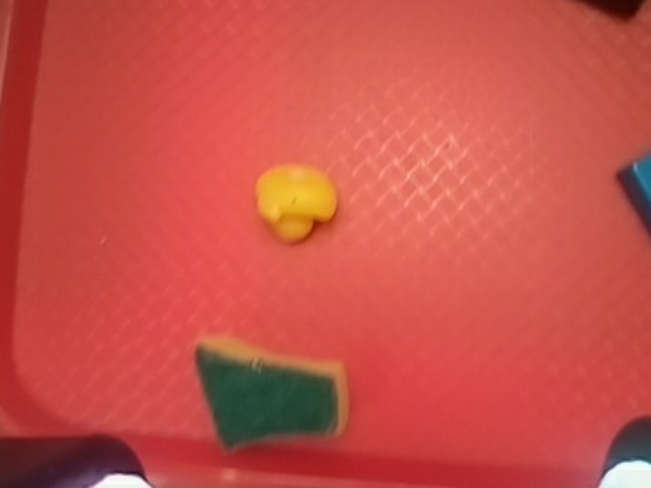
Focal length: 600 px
The spot at pixel x=635, y=75 appears at a camera distance of 247mm.
In this image, the depth of the spot at pixel x=62, y=38 is roughly 269mm.
The distance from the camera to the spot at pixel x=17, y=234 comes out to 263mm.
From the look of it, the spot at pixel x=185, y=141 is 262mm from the camera.
Going straight from the spot at pixel x=17, y=234 to the spot at pixel x=93, y=80 covers 75mm.
